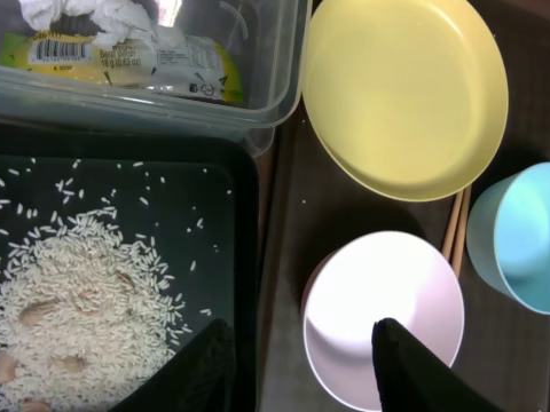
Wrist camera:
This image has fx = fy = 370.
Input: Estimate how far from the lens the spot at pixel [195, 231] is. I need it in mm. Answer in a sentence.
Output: From the viewpoint of this photo, the spot at pixel [195, 231] is 261 millimeters away.
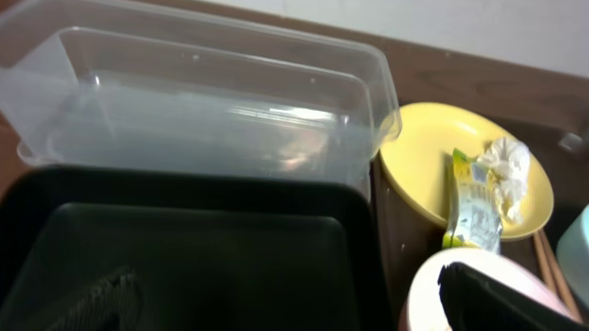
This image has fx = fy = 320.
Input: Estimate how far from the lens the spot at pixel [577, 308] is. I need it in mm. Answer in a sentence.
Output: From the viewpoint of this photo, the spot at pixel [577, 308] is 272 millimeters away.
